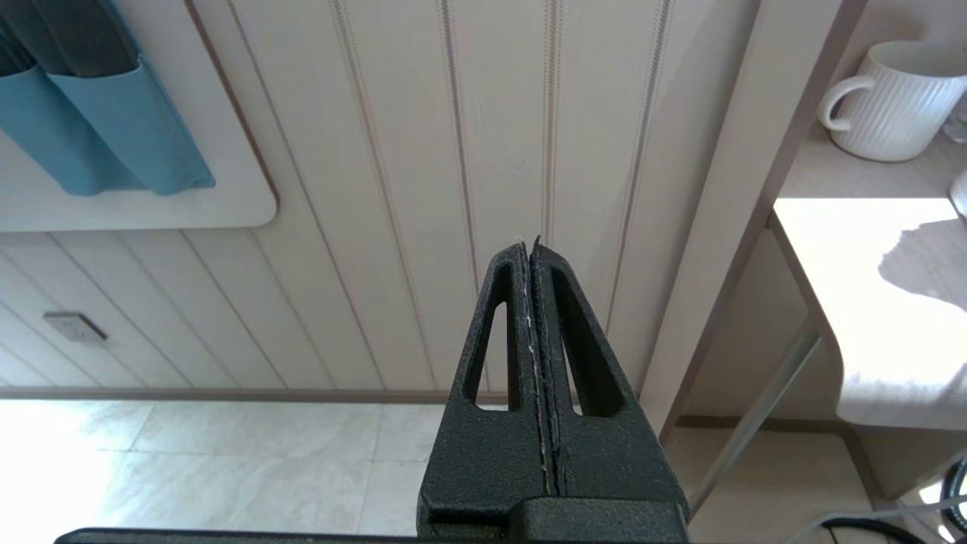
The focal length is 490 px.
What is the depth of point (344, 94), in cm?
63.2
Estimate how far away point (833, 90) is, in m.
0.51
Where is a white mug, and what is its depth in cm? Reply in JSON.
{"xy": [908, 80], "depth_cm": 47.3}
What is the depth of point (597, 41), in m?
0.57
